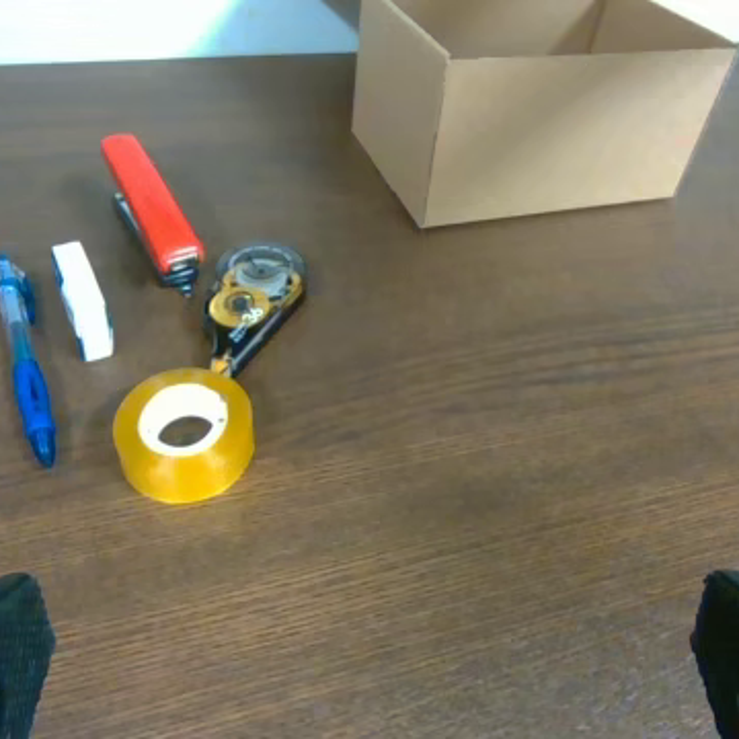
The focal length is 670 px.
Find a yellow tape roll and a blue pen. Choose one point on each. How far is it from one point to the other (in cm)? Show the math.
Yellow tape roll: at (185, 411), depth ≈ 27.4 cm
Blue pen: at (7, 276), depth ≈ 32.6 cm
Gap across the image ≈ 12.2 cm
Depth gap = 32.6 - 27.4 = 5.2 cm
Distance = √(gap across the image² + depth gap²) = √(12.2² + 5.2²) = 13.3 cm
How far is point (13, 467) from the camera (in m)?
0.263
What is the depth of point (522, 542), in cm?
26.1
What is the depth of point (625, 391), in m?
0.326
